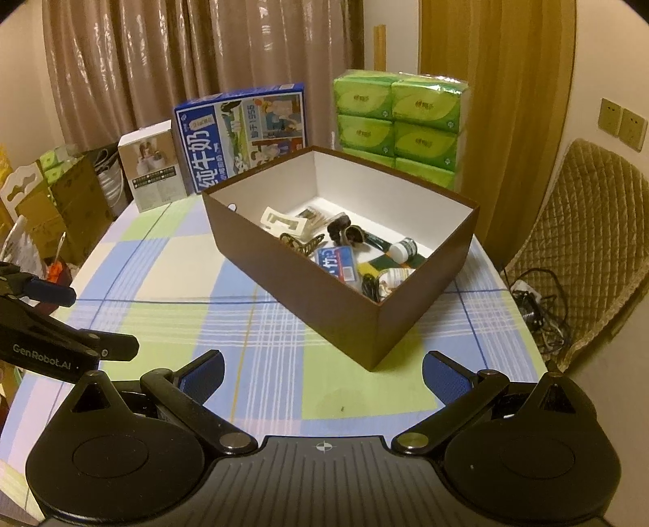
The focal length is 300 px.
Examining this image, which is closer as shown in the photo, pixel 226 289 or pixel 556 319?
pixel 226 289

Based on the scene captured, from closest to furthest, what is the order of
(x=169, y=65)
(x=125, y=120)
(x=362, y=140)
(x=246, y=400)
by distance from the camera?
1. (x=246, y=400)
2. (x=362, y=140)
3. (x=169, y=65)
4. (x=125, y=120)

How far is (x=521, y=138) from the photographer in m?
0.671

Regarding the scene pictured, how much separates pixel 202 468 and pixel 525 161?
3.348 feet

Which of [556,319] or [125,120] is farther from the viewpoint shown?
[125,120]

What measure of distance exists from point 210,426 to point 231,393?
291 millimetres

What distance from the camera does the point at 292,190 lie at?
1.880 ft

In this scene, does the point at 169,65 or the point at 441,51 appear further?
the point at 169,65

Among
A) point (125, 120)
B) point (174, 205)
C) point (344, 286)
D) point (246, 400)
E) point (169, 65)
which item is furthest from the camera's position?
point (125, 120)

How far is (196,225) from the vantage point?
58.3 centimetres

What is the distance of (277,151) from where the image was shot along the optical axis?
24.24 inches

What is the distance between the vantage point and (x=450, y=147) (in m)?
0.490

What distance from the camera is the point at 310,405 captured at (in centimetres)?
31.1

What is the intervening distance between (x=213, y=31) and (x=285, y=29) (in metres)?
0.357

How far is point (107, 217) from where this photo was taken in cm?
127.3

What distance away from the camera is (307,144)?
0.607m

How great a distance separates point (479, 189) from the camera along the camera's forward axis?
0.802 metres

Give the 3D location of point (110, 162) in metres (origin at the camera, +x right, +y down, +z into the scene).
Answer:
(-1.122, -0.623, 1.228)

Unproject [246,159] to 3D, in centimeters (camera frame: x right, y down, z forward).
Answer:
(-16.9, -27.1, 62.5)

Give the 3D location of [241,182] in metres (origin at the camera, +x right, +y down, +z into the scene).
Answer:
(-0.137, -0.165, 0.482)

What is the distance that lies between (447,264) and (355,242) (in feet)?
0.547

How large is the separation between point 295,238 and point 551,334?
0.729 meters

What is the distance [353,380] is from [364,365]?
0.022 m
